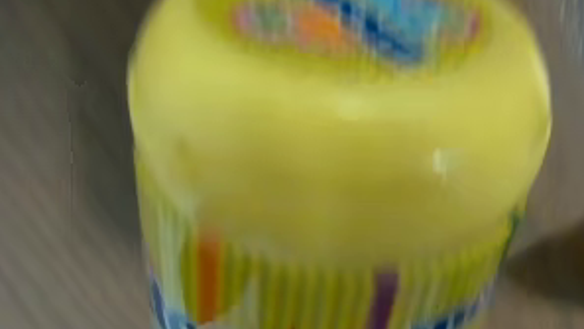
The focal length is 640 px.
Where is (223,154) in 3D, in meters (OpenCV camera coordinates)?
(-0.007, -0.001, 0.070)

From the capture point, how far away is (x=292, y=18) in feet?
0.252

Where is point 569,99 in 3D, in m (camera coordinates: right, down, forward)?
(0.051, -0.012, 0.113)

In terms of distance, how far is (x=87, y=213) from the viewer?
157mm

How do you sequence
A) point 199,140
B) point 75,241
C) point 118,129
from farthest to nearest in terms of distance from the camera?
point 75,241 > point 118,129 > point 199,140

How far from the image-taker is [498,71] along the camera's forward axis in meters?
0.075

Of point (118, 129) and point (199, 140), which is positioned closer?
point (199, 140)

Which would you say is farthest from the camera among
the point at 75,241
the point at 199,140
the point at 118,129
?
the point at 75,241

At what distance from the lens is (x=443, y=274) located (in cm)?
7.5

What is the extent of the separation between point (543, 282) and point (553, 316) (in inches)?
0.45

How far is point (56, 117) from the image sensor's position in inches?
5.54

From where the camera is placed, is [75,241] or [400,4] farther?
[75,241]

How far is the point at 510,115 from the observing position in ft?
0.246

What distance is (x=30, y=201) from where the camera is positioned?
0.158 m

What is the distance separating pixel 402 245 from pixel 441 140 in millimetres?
13

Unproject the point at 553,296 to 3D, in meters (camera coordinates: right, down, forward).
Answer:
(0.060, 0.030, 0.142)

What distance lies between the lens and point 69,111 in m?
0.139

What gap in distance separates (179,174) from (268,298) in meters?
0.018

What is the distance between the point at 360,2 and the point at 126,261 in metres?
0.107

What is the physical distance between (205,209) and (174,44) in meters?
0.019

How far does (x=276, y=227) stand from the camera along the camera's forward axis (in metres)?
0.071

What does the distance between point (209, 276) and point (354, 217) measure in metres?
0.021

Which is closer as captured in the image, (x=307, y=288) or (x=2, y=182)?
(x=307, y=288)
